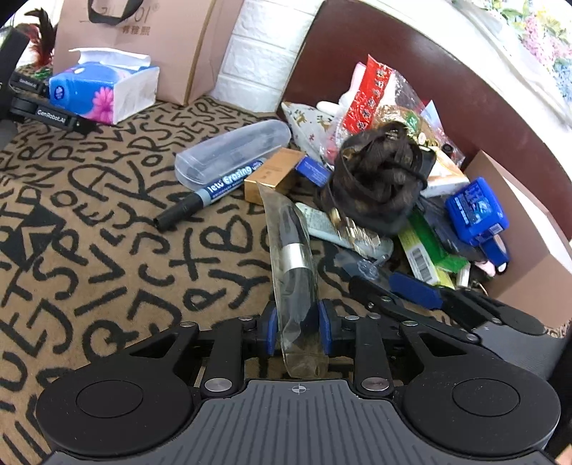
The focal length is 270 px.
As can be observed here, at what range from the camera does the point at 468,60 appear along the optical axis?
31.3cm

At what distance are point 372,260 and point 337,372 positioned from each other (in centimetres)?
11.4

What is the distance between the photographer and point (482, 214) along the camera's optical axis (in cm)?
22.9

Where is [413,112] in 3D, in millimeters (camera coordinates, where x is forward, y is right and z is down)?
(251, 129, -145)

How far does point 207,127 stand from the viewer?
0.305 meters

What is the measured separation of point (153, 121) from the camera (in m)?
0.272

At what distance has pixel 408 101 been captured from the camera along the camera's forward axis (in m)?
0.268

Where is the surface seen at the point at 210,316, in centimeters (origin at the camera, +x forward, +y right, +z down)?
(15.8, -5.4, 4.6)

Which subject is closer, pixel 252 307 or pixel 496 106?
pixel 252 307

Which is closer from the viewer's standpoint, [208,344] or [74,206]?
[208,344]

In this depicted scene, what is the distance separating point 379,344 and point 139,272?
153mm

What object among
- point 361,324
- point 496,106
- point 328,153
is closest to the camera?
point 361,324

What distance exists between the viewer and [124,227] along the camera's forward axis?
0.171 metres

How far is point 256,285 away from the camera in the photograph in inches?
7.36

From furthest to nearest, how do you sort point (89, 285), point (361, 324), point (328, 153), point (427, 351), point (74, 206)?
point (328, 153)
point (74, 206)
point (89, 285)
point (361, 324)
point (427, 351)

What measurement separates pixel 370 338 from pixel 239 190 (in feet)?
0.649

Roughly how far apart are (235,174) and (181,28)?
235mm

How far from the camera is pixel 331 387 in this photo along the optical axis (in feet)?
0.196

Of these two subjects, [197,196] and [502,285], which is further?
[502,285]

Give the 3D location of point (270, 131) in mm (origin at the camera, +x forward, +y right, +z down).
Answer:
(286, -30, -128)

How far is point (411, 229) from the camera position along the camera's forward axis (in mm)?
247

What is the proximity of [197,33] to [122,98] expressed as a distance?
127 mm

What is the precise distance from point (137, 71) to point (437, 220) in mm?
377
